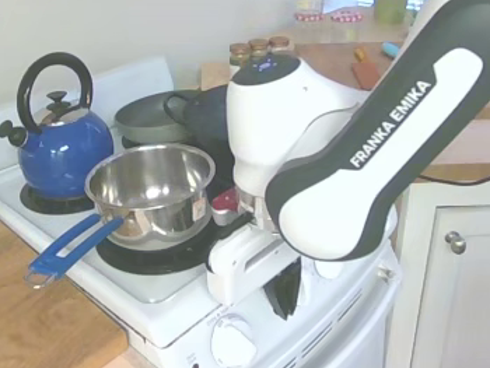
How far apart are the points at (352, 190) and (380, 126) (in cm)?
5.7
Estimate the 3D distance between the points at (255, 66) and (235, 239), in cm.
18.6
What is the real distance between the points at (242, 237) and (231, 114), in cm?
13.9
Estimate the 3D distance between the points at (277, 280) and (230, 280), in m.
0.096
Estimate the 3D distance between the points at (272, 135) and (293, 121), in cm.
2.4
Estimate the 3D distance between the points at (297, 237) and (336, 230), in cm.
3.5
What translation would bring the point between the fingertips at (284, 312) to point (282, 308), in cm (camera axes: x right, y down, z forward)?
-0.9, -1.5, -2.7
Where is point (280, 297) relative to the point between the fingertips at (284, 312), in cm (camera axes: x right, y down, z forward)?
-1.3, -3.3, -3.7
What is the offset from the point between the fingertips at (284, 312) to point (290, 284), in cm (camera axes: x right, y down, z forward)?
0.0, -4.6, -3.3
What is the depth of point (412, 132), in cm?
37.7
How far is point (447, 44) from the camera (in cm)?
34.8
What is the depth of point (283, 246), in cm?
61.8
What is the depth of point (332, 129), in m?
0.475
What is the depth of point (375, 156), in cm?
39.4
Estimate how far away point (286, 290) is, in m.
0.664
